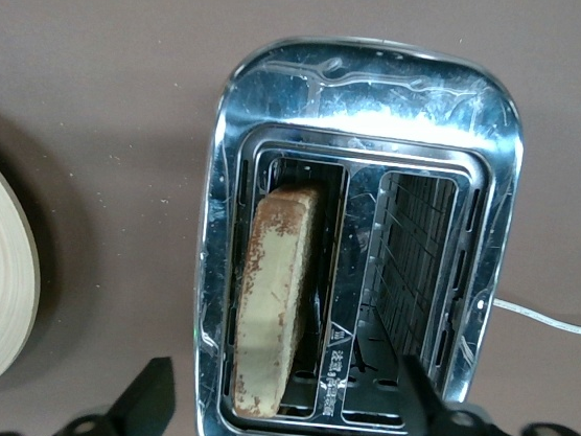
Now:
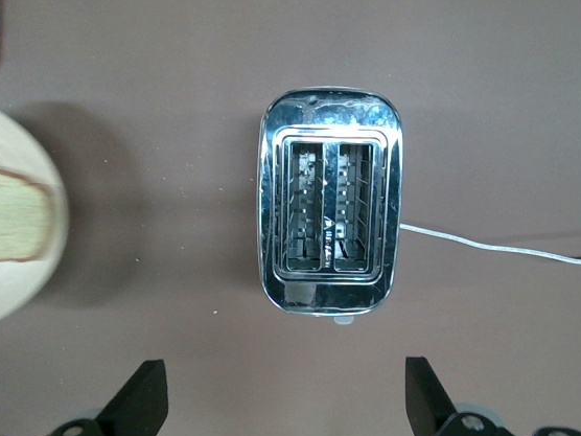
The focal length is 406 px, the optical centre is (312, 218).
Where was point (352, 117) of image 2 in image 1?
[421, 117]
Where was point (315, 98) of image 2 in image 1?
[341, 64]
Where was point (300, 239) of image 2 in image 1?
hidden
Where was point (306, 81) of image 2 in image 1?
[320, 35]
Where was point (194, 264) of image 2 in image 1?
[116, 312]
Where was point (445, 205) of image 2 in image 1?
[519, 261]
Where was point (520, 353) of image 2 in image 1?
out of view
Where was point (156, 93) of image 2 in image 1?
[61, 30]
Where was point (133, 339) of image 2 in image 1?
[16, 412]
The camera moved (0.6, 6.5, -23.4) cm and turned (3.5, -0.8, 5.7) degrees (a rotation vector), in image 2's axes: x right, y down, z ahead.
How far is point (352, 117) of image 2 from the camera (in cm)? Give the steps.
Same point in image 1: (421, 117)
Lens distortion: small
Without the rotation = (421, 117) rotated by (-3.5, 0.8, -5.7) degrees = (416, 132)
Parallax in x = 416 - 352 = 64 px
Pixels from centre = 416 - 312 = 104 px
Depth = (focal length · move right - pixels from centre · move ahead) / parallax = (406 · 0.6 - 104 · (-23.4)) / 64 = (243.6 - (-2433.6)) / 64 = 2677.2 / 64 = 41.8 cm
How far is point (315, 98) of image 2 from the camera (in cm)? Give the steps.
Same point in image 1: (341, 64)
Lens distortion: small
Without the rotation = (341, 64) rotated by (-3.5, 0.8, -5.7) degrees = (332, 89)
Parallax in x = 332 - 315 = 17 px
Pixels from centre = 332 - 312 = 20 px
Depth = (focal length · move right - pixels from centre · move ahead) / parallax = (406 · 0.6 - 20 · (-23.4)) / 17 = (243.6 - (-468)) / 17 = 711.6 / 17 = 41.9 cm
